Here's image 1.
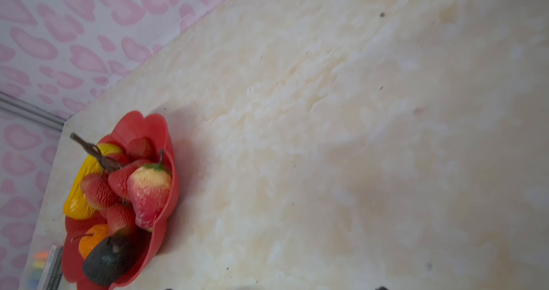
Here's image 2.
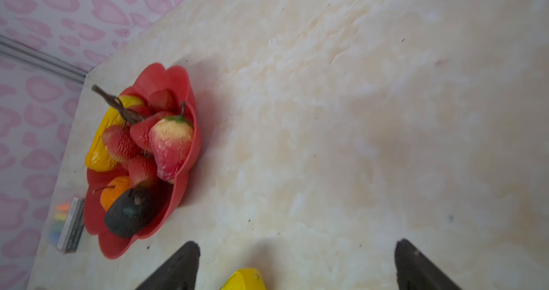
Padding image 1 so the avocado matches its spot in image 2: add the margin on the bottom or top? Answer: Bottom
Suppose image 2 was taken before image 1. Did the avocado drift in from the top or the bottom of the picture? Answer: The top
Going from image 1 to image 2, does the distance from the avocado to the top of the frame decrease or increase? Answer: Decrease
